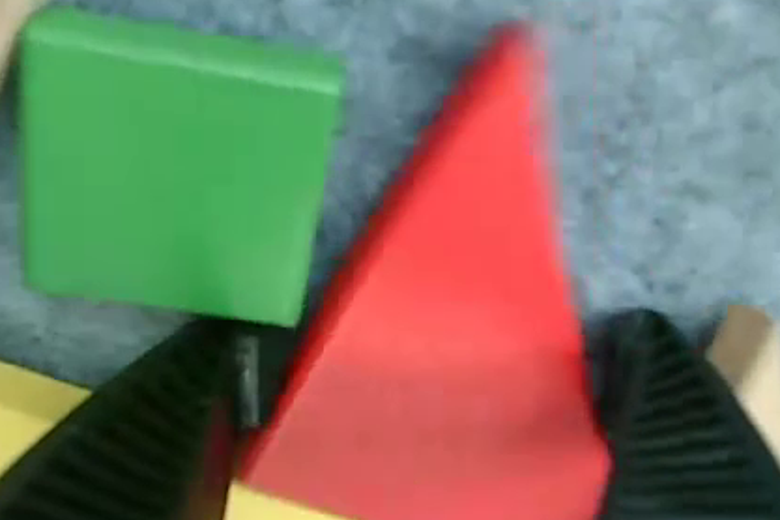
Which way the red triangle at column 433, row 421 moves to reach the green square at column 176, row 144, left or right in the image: left.
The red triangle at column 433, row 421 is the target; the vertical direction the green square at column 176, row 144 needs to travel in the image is down.
